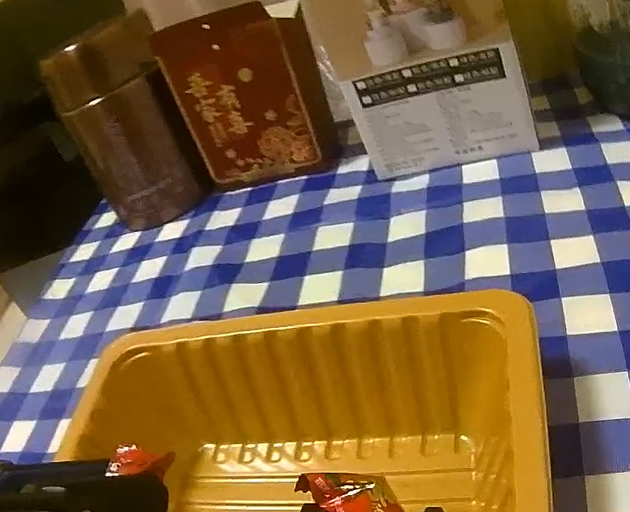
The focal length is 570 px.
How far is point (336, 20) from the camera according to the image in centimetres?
39.9

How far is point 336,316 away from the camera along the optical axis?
0.850 feet

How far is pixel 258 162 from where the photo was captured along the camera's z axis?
520 mm

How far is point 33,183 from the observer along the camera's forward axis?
778 millimetres

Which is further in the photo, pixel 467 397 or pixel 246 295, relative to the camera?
pixel 246 295

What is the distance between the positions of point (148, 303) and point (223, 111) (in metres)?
0.18

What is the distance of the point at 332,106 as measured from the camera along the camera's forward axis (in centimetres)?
55.4

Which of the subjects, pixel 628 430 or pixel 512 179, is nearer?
pixel 628 430

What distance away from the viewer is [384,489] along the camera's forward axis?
14.2cm

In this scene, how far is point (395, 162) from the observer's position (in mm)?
461

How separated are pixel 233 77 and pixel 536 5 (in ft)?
0.93

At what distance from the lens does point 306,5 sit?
0.40 metres

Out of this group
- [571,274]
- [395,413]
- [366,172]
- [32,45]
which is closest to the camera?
[395,413]

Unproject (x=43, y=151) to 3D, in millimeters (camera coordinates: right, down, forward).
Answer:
(-376, -160, 740)

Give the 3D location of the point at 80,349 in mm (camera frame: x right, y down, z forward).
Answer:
(-187, 66, 431)

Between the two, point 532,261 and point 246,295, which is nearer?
point 532,261

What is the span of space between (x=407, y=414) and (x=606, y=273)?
147mm

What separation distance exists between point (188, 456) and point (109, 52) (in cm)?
35.8

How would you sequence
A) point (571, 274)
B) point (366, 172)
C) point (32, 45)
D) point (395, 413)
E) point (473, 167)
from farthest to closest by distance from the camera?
point (32, 45) → point (366, 172) → point (473, 167) → point (571, 274) → point (395, 413)

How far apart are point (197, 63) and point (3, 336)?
1.06m

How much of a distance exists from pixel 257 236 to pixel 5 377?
0.25 meters

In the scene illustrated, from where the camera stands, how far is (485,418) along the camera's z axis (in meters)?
0.24

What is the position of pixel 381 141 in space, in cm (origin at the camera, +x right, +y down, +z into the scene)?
(5.1, -9.2, 45.4)
